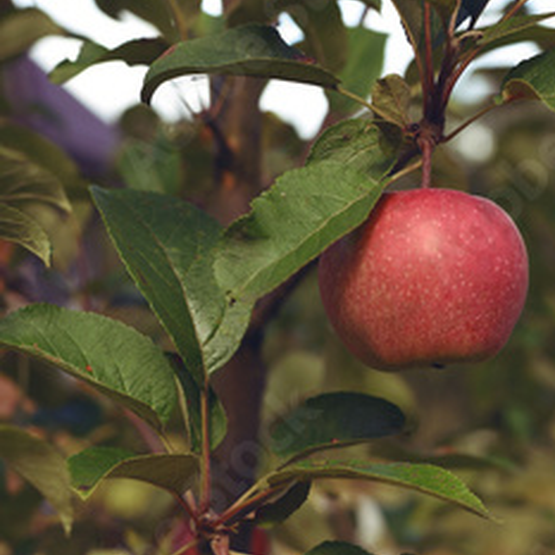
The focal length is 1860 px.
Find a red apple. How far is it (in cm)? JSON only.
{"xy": [427, 279], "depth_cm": 66.4}
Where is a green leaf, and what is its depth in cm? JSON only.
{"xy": [387, 475], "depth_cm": 62.6}
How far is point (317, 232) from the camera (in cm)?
63.1
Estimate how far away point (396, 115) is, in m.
0.68
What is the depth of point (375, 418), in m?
0.73
